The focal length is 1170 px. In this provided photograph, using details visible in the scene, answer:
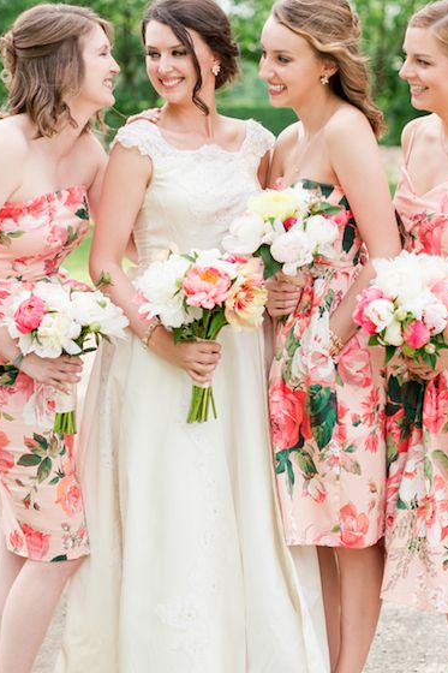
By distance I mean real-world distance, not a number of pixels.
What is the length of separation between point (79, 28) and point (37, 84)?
0.75ft

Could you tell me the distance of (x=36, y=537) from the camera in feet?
12.7

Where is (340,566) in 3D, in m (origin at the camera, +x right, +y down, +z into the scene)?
(0.40, 0.79, 4.04)

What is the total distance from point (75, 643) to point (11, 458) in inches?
29.0

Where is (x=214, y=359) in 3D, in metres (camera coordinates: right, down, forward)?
(-0.03, 0.08, 3.81)

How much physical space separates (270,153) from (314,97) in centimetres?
32

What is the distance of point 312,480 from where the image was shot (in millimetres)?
3939

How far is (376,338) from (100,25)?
1.39 meters

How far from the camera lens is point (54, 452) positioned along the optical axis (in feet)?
12.6

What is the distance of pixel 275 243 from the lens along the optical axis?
357 cm

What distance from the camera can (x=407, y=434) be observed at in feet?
12.7

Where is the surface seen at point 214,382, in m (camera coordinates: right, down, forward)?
(-0.03, 0.16, 3.97)

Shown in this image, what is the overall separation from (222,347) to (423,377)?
69 cm

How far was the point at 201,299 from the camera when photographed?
3.52 m

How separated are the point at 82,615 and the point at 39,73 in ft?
5.99

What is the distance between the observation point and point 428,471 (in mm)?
3765

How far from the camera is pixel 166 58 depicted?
3884 millimetres

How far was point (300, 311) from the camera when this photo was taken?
12.9ft
